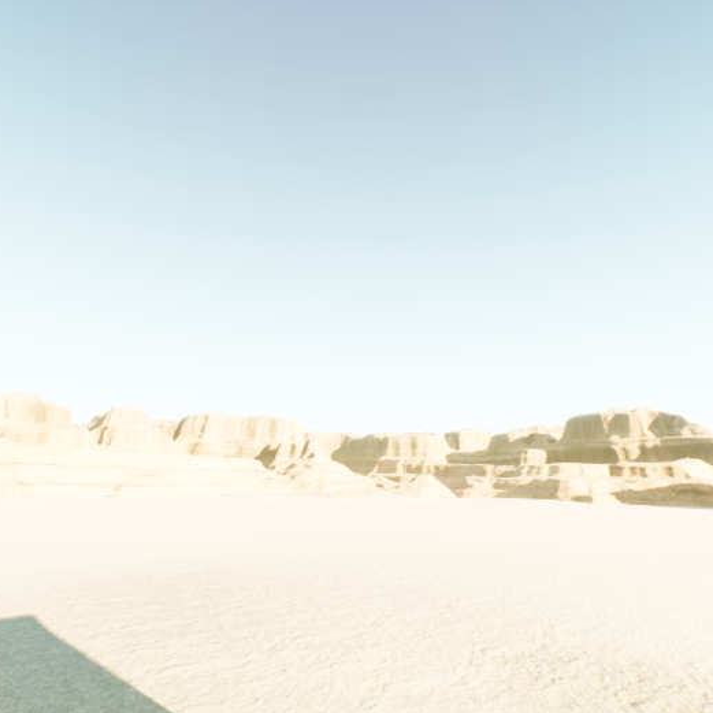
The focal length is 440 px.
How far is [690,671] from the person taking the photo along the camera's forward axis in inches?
454

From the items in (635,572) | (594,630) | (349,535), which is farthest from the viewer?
(349,535)

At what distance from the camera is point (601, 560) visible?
2723cm

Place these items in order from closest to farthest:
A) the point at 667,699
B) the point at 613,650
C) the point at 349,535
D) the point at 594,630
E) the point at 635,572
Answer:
the point at 667,699, the point at 613,650, the point at 594,630, the point at 635,572, the point at 349,535

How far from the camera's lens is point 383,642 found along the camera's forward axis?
12680mm

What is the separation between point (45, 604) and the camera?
15.1 m

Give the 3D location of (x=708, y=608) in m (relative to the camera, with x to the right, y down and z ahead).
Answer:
(13.32, 9.63, 17.40)

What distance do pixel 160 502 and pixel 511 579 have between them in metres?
59.5

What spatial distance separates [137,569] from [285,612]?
9.96m

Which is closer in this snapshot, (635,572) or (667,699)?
(667,699)

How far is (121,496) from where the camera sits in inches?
2933

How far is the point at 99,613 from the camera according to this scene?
46.8ft

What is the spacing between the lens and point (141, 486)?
78.0 m

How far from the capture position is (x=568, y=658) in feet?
39.4

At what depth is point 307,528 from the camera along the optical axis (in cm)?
3881

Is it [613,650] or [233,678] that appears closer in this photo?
[233,678]

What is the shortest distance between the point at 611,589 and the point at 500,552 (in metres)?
9.72

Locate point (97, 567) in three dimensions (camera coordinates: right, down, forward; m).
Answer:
(-12.65, 10.35, 21.10)

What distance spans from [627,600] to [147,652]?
58.4ft

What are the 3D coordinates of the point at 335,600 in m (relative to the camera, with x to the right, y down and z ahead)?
(-0.82, 9.30, 16.81)

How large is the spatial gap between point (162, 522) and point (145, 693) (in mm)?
35685

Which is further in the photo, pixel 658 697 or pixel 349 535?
pixel 349 535

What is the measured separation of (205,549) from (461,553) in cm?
1599
